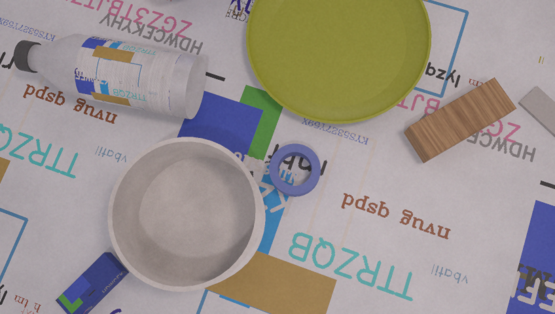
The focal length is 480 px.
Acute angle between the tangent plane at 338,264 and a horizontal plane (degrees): 0 deg
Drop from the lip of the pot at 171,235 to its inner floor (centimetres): 6.3 cm
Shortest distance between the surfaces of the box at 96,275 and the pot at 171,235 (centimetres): 2.2 cm
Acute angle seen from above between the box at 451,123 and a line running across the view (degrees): 30 deg
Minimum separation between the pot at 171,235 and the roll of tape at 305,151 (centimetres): 1.4 cm
